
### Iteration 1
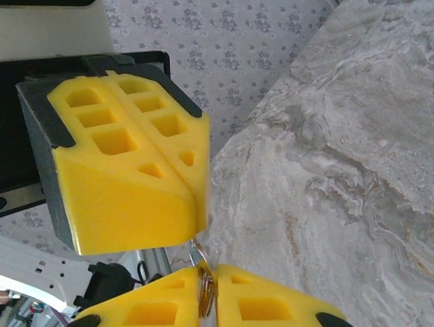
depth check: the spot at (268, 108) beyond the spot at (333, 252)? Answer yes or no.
yes
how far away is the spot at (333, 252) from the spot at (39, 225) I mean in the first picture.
Roughly 0.616 m.

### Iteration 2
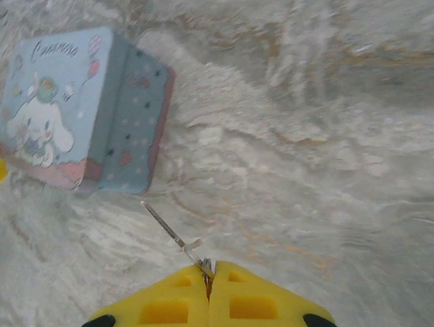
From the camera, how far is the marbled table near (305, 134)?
The depth is 0.213 m.
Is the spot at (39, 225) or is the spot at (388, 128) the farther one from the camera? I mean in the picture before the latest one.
I'd go with the spot at (39, 225).
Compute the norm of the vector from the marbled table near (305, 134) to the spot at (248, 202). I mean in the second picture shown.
That's roughly 0.064 m.
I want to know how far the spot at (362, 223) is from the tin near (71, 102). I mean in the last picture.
It's about 0.226 m.
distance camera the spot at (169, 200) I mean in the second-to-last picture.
0.075 m from the camera.
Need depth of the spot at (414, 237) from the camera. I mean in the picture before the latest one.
Somewhere near 0.296 m.
